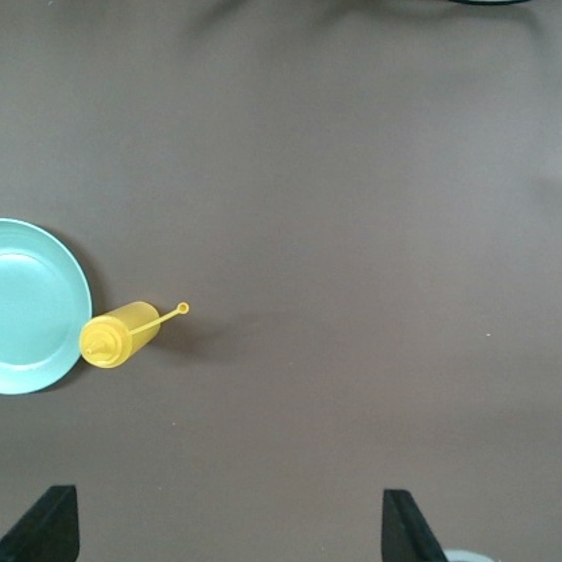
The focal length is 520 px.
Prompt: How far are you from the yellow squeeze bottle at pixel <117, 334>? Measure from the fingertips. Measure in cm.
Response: It's 31.8 cm.

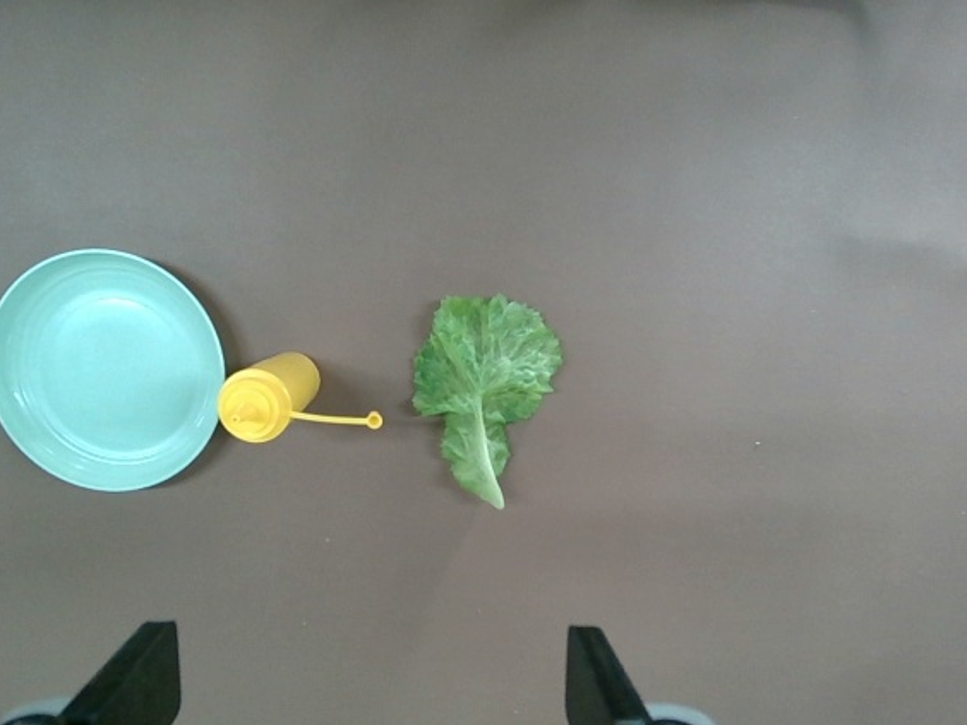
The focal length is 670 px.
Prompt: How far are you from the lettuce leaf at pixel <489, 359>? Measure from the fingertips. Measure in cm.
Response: It's 39.3 cm.

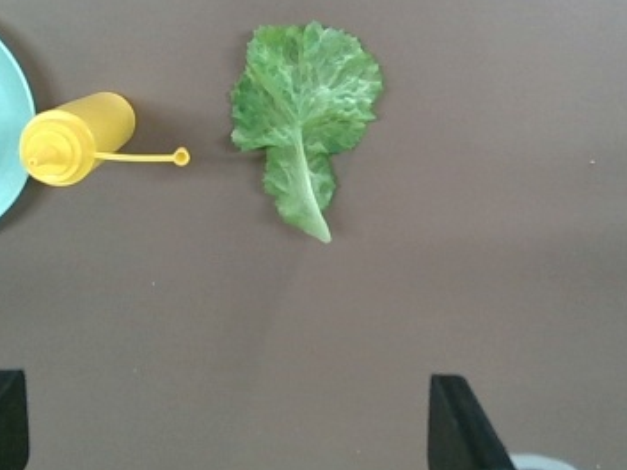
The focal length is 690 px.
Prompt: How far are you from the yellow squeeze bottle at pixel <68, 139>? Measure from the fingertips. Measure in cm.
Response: It's 28.4 cm.

